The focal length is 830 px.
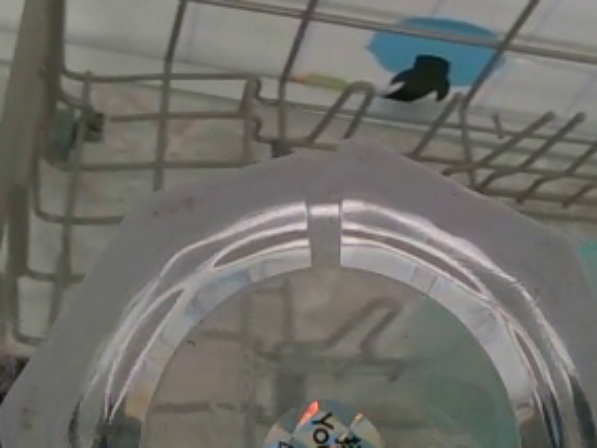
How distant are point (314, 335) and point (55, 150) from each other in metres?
0.332

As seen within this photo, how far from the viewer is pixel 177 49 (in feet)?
1.664

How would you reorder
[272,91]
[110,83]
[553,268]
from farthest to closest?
[272,91], [110,83], [553,268]

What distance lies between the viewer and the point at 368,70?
52.9cm

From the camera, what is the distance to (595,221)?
1.652ft

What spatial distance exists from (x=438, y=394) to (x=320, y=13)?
1.315ft

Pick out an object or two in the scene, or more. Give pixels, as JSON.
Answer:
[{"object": "clear cup", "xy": [324, 430]}]

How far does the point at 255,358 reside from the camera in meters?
0.104

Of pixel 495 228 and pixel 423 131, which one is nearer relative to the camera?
pixel 495 228

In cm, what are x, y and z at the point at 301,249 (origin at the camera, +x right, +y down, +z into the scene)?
(0.0, 0.3, 9.7)

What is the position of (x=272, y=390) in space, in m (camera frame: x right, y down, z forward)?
(-0.003, 0.020, 0.103)

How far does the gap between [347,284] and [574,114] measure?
50.5 cm

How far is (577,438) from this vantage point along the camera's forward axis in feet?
0.279

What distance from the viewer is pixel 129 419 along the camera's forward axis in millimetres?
92

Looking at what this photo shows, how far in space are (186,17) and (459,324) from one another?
42.1 cm

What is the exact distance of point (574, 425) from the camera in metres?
0.085

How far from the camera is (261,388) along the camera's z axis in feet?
0.338

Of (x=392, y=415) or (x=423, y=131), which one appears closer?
(x=392, y=415)
